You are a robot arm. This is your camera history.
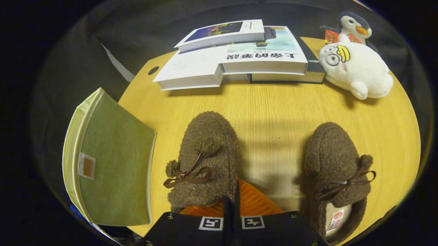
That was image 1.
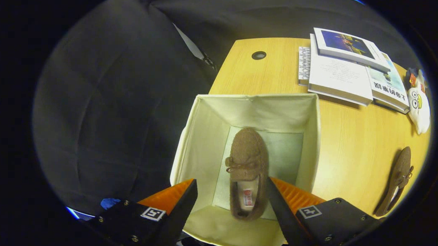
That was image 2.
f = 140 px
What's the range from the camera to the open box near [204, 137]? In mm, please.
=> 261
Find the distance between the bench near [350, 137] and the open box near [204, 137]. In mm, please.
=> 344
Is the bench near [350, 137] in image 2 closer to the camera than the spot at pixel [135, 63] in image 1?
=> yes
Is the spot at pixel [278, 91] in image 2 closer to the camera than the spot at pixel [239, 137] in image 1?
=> no
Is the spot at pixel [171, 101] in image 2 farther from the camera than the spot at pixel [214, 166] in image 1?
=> yes
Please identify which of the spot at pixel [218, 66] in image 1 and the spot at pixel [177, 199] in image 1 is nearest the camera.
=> spot at pixel [177, 199] in image 1
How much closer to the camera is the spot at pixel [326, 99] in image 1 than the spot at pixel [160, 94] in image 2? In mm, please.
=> 448
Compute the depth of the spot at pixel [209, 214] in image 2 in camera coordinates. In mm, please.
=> 256
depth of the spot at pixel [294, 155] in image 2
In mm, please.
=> 274
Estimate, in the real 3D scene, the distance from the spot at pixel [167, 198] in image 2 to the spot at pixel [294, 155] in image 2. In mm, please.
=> 281
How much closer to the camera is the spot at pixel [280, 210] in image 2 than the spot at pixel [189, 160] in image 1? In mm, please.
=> 45
